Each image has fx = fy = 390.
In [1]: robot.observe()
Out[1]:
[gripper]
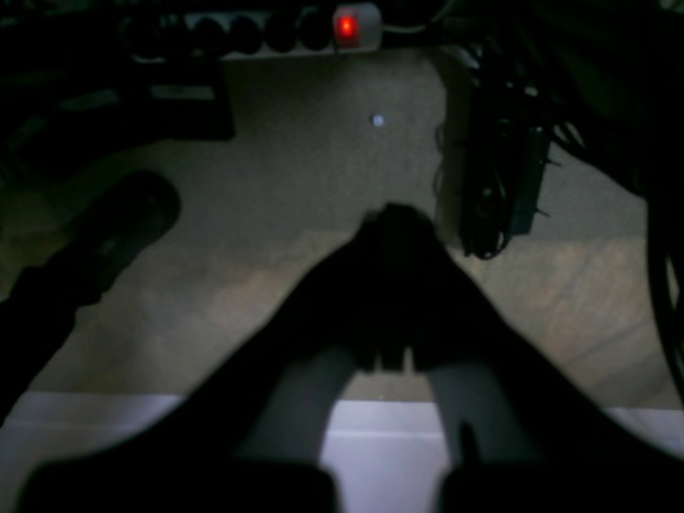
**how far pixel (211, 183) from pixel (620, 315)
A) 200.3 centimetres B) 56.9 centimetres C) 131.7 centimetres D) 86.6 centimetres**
D)

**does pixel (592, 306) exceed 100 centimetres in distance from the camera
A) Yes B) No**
B)

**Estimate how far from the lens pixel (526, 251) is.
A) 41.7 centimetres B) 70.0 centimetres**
B)

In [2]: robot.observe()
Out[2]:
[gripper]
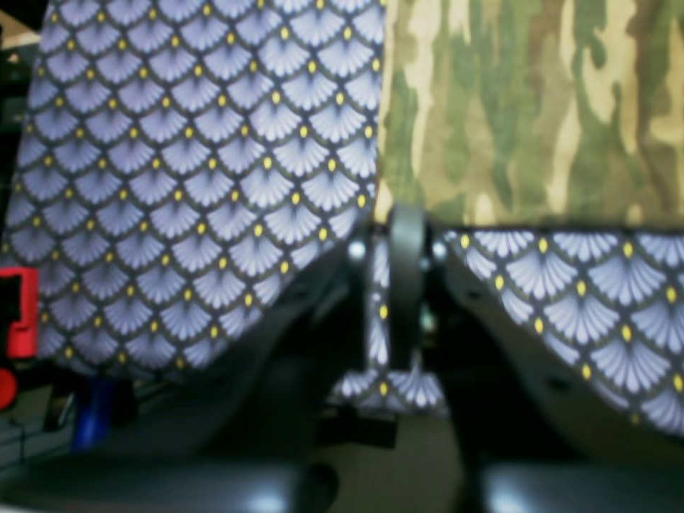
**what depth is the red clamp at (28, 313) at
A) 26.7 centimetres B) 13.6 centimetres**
A)

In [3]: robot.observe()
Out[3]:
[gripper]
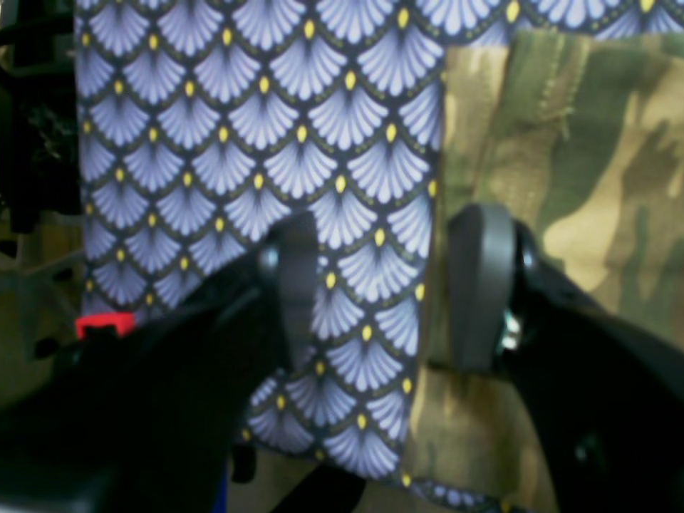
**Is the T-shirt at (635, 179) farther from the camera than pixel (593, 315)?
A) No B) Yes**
B)

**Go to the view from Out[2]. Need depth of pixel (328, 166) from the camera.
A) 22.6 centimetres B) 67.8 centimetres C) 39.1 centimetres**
A)

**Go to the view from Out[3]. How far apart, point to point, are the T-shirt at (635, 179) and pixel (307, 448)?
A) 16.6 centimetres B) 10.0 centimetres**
A)

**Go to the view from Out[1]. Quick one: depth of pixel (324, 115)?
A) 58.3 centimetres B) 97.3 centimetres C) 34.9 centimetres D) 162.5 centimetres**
A)

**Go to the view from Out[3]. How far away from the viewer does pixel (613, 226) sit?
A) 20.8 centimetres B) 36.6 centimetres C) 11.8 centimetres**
C)

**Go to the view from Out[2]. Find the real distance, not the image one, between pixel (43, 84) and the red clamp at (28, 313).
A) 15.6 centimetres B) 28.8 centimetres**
A)

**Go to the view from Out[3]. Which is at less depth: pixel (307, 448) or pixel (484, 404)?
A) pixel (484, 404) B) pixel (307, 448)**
A)

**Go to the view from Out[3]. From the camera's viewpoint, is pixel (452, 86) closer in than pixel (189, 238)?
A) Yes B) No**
A)

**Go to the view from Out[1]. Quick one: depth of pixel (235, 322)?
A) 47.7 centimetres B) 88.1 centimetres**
B)

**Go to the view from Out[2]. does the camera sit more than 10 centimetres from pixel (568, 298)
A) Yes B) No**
A)

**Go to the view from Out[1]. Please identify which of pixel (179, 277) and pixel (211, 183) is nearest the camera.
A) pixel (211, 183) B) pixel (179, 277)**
A)

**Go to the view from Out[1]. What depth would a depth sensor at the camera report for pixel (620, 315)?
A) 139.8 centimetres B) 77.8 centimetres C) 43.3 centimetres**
B)

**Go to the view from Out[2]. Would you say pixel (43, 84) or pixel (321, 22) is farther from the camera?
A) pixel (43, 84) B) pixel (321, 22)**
A)

